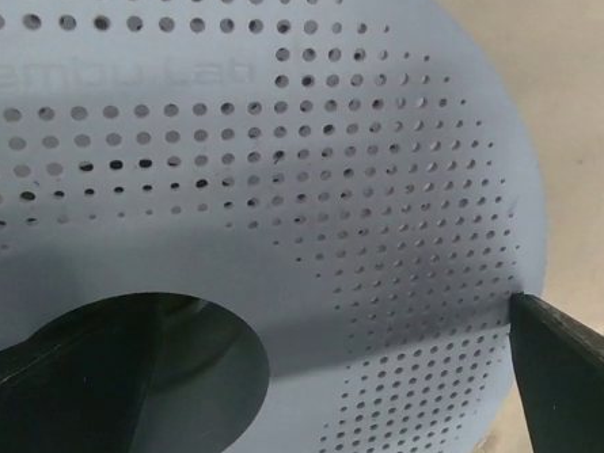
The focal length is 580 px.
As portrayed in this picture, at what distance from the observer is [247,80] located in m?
0.097

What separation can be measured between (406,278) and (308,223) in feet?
0.094

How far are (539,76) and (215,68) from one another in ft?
0.454

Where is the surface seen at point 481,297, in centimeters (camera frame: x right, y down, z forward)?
(4.4, 1.7, 13.8)

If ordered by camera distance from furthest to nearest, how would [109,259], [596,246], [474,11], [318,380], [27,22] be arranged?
[596,246], [474,11], [318,380], [109,259], [27,22]

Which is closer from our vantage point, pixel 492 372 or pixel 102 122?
pixel 102 122

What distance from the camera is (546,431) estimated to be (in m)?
0.114

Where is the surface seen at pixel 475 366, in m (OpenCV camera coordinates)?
(0.046, 0.037, 0.151)

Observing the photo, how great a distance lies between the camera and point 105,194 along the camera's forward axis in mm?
101

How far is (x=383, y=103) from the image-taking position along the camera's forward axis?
0.105 meters

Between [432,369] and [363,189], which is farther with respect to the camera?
[432,369]

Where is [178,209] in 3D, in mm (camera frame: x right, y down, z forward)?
(-21, -3, 106)

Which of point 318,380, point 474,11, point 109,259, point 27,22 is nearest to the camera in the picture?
point 27,22

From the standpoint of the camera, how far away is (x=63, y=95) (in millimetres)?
92

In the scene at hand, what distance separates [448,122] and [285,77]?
34 millimetres

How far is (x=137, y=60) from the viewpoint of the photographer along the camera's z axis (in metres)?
0.092

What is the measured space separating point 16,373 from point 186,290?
0.032 meters

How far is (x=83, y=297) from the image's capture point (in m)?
0.110

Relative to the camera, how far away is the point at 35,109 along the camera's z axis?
0.092m

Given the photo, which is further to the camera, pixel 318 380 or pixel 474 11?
pixel 474 11

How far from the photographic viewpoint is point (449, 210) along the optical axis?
4.79 inches
